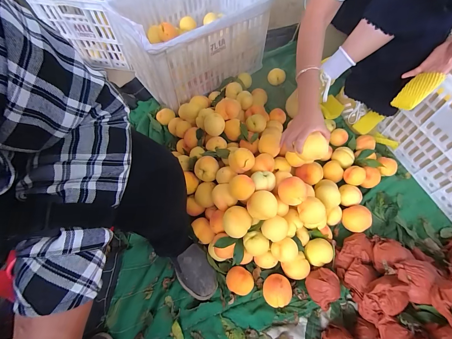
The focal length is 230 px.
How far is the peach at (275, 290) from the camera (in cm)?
61.3
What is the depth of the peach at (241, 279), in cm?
62.6
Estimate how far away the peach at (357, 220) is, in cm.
70.9
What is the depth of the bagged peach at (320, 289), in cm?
60.8
